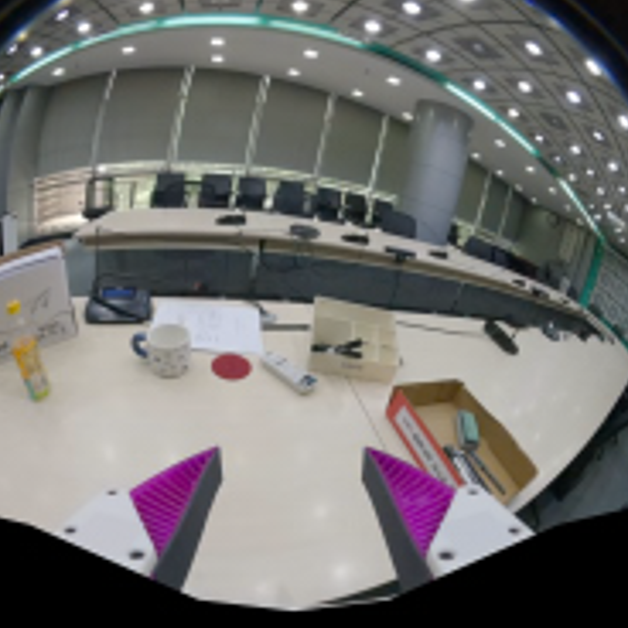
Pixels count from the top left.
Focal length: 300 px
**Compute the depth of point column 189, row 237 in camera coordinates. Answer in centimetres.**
About 171.7 cm.

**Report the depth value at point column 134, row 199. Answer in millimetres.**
Estimated at 4142 mm.

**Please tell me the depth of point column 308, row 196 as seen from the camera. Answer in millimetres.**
That's 5497 mm.

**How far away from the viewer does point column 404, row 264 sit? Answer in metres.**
Around 2.236 m.

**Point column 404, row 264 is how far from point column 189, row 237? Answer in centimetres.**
Straight line: 156.7 cm.

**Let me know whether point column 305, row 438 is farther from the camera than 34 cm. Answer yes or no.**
yes

